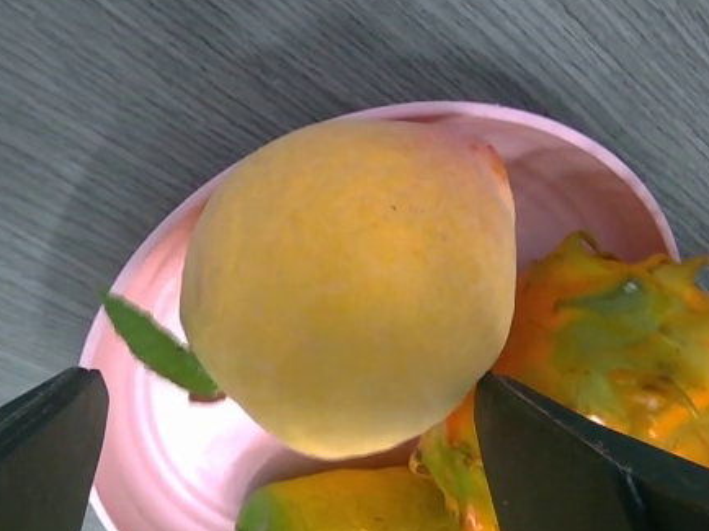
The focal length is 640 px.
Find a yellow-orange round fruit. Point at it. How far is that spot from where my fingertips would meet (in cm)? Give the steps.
Where the fingertips would meet: at (289, 386), depth ≈ 14.9 cm
Yellow-orange round fruit: at (352, 270), depth ≈ 11.9 cm
Forward = object depth - fingertip depth = 11.9 - 14.9 = -3.0 cm
Right of the fingertips ≈ 1.2 cm
Down from the fingertips ≈ -2.5 cm
Straight-line distance = sqrt(forward^2 + right^2 + down^2) = sqrt((-3.0)^2 + 1.2^2 + (-2.5)^2) = 4.1 cm
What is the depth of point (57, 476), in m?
0.119
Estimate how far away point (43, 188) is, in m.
0.173
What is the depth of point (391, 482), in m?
0.218
